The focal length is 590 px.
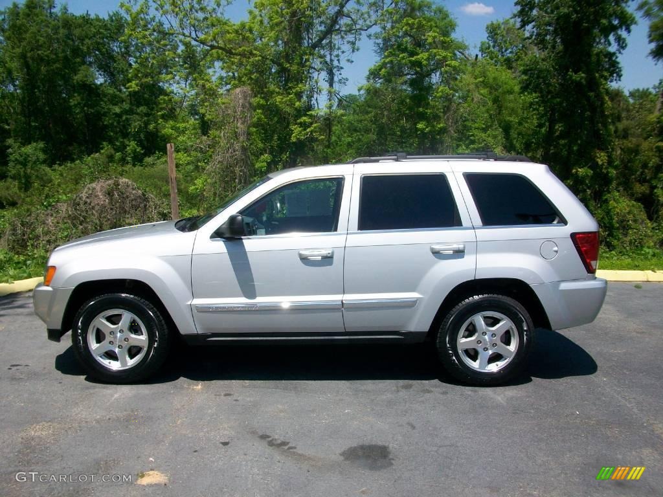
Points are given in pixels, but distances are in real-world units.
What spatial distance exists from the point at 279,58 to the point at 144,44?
21.7 ft

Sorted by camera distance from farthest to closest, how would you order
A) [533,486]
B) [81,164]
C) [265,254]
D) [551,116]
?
[81,164]
[551,116]
[265,254]
[533,486]

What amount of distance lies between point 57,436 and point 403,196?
3237 mm

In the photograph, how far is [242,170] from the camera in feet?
44.6

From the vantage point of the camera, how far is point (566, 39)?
12758 mm

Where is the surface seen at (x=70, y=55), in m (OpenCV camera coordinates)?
(-16.78, -12.40, 38.12)

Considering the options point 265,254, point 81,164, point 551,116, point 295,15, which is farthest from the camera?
point 81,164

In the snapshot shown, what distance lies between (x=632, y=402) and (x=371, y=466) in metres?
2.37

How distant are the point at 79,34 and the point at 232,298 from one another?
1548 inches

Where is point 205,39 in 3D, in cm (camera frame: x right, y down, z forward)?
(-400, -664, 1883)

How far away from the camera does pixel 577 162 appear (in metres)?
13.2

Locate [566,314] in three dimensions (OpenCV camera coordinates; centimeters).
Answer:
(199, 56, 500)

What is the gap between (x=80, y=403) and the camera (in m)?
4.70

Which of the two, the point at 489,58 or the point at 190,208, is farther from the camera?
the point at 489,58

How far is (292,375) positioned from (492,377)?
1.74 meters

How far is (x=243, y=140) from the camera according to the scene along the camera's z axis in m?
13.6

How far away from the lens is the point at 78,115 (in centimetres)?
3856

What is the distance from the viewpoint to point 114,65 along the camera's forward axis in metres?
39.8

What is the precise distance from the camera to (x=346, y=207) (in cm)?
504

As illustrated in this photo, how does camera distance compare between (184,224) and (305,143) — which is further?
(305,143)

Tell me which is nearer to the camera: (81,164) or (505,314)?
(505,314)

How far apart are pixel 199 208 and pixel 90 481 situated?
10.4 meters

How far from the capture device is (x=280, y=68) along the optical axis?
16500 mm
